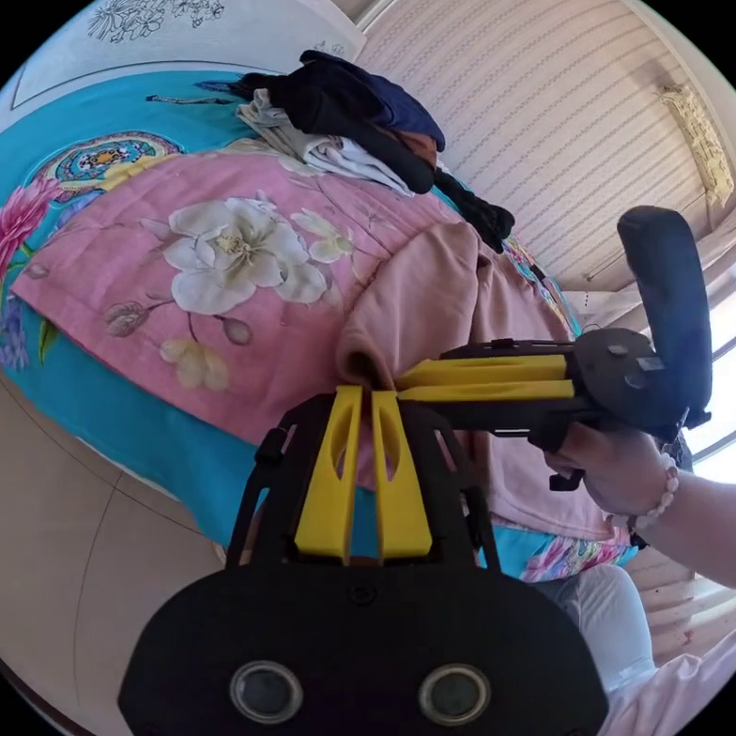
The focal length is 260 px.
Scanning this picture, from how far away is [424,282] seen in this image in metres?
0.267

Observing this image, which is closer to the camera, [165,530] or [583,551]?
[583,551]

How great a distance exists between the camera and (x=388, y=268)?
0.239 m

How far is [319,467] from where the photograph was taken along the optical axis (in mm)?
79

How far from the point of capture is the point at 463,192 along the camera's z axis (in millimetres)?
779

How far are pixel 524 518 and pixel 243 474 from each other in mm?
256

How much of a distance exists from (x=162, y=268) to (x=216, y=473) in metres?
0.127

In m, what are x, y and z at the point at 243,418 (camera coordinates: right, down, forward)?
(-0.070, 0.027, 0.137)

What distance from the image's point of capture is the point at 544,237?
61.04 inches

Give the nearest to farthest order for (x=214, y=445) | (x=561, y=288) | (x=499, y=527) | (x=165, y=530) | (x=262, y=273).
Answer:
1. (x=214, y=445)
2. (x=262, y=273)
3. (x=499, y=527)
4. (x=165, y=530)
5. (x=561, y=288)

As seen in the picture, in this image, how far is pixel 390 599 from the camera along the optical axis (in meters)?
0.041

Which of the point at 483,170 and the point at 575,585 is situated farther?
the point at 483,170

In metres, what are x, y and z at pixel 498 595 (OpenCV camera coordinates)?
(0.029, 0.049, 0.040)

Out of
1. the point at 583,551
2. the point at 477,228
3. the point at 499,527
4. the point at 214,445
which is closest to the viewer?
the point at 214,445

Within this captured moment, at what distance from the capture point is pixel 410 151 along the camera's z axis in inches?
14.44

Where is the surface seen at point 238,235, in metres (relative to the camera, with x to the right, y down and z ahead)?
(-0.092, -0.096, 0.165)

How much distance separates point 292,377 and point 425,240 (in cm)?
27.8

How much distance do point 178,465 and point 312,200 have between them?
0.257 m

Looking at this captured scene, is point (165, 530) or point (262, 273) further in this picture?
point (165, 530)

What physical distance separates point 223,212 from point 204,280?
0.226 feet

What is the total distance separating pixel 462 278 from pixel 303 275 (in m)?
0.210

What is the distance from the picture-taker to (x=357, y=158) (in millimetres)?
323

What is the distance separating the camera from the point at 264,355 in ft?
0.494
